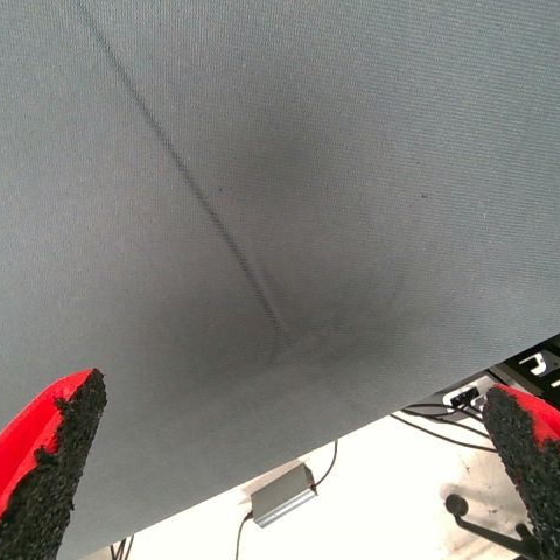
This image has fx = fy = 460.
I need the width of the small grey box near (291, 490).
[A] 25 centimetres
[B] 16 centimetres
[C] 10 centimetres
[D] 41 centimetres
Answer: C
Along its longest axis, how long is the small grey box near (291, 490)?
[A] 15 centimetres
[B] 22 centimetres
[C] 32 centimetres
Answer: B
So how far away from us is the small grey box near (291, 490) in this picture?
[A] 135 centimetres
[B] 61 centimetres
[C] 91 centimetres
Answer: A
